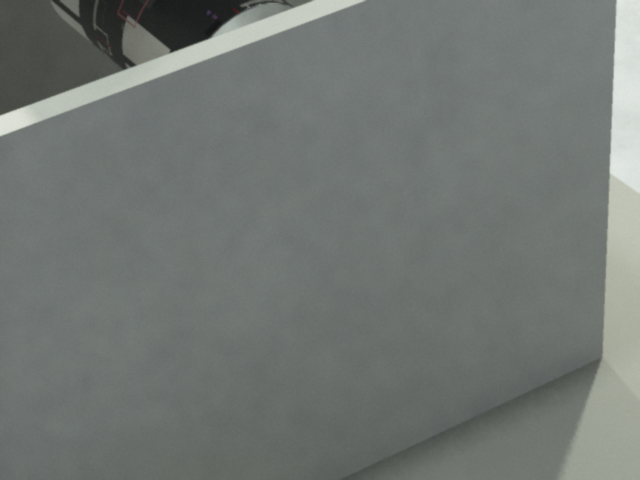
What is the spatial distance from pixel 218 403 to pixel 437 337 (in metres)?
0.108

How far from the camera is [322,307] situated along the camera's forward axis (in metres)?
1.080

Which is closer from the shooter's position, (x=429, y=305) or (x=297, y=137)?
(x=297, y=137)

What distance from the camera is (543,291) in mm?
1154

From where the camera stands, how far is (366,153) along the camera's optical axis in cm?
105.4

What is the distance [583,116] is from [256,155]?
0.164 meters

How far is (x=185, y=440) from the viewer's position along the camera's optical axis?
1.069 m

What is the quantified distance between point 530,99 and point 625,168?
1.774m

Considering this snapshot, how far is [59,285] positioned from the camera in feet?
3.259

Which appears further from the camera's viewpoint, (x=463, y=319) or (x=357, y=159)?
(x=463, y=319)

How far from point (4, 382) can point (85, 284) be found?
0.151ft

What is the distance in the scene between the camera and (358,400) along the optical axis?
3.666 ft

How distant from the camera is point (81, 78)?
133.4cm

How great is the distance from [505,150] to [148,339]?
171 mm

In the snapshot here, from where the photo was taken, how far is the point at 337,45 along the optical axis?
3.344 feet

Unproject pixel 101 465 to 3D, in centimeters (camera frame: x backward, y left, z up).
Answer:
(-104.8, 8.3, -8.6)

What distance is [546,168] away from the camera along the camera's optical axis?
1119 millimetres

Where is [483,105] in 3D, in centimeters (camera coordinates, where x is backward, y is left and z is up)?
(-108.0, -6.4, 5.3)

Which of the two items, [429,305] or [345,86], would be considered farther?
[429,305]

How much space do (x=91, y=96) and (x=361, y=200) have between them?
0.143 meters

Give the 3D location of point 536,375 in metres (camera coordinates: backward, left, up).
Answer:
(-1.177, -0.093, -0.058)
